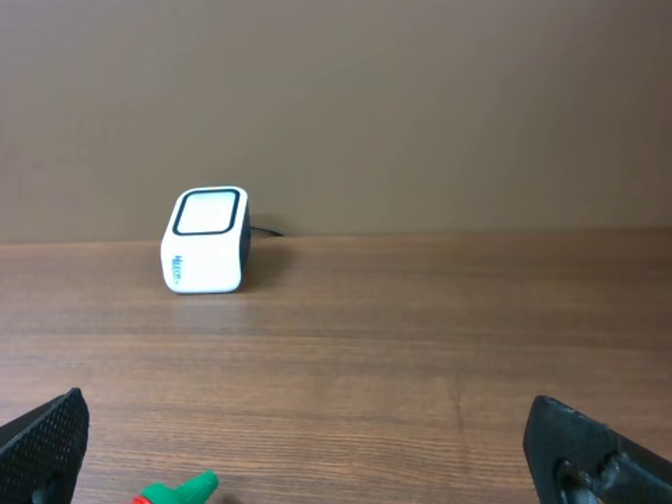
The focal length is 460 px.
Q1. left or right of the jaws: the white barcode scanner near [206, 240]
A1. Left

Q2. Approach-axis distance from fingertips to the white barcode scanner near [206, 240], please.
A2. 15.2 in

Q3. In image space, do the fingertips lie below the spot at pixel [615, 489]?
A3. No

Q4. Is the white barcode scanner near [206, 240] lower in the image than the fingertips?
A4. No

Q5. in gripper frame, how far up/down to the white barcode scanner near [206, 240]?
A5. Down by 5.0 in

